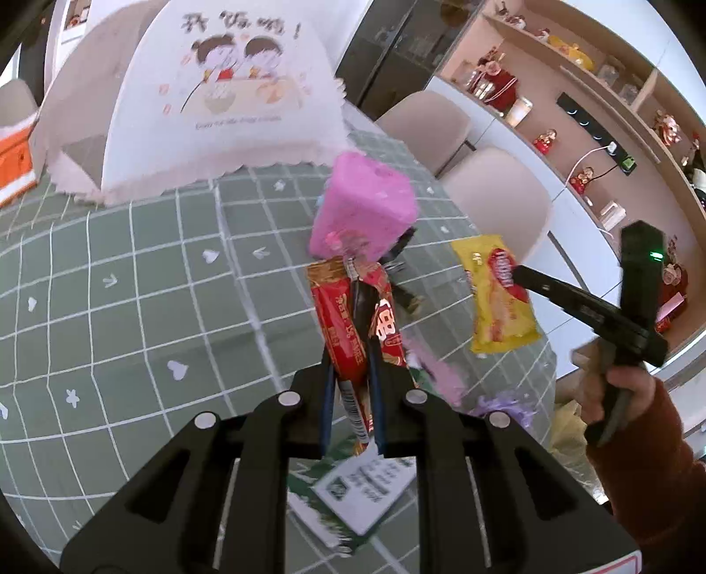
Looking at this photo, is pixel (355, 124) or pixel (371, 467) farther from where the picture was taken?

Pixel (355, 124), I'd say.

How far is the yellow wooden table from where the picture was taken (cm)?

I can't answer that: there isn't a yellow wooden table in the photo.

closest to cam between pixel (129, 300) and the green-and-white paper carton?

The green-and-white paper carton sits closer.

Measure the straight-line distance from pixel (400, 330) to pixel (444, 164). Answer in cm.

Close to 85.2 cm.

Do you have the red snack wrapper in sight? True or false?

True.

